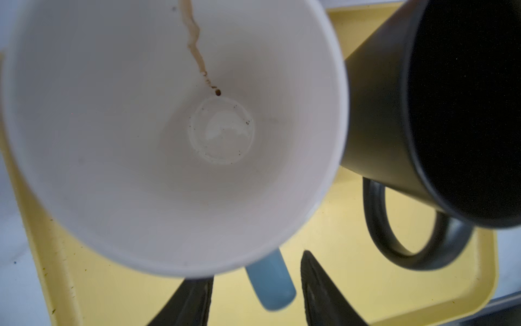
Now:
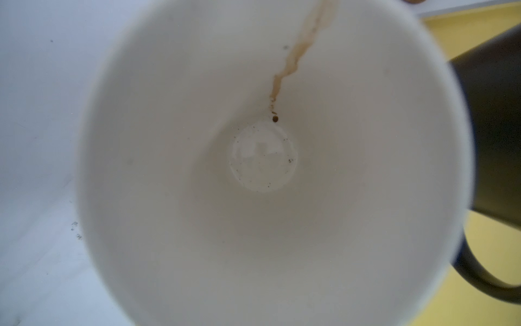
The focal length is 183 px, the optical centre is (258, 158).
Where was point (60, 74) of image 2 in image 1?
out of view
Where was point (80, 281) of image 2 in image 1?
out of view
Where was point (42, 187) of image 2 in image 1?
out of view
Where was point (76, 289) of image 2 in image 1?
out of view
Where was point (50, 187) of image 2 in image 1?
out of view
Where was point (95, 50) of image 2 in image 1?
out of view
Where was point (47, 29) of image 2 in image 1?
out of view
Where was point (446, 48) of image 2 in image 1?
hidden
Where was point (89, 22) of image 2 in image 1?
out of view
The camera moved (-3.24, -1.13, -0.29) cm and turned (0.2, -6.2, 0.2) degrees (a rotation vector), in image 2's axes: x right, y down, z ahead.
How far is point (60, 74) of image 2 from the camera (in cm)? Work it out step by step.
Match in image 1: out of view, so can't triangulate
Depth ≈ 15.0 cm
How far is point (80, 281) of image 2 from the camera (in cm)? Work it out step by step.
Match in image 1: out of view, so can't triangulate
Depth ≈ 16.3 cm
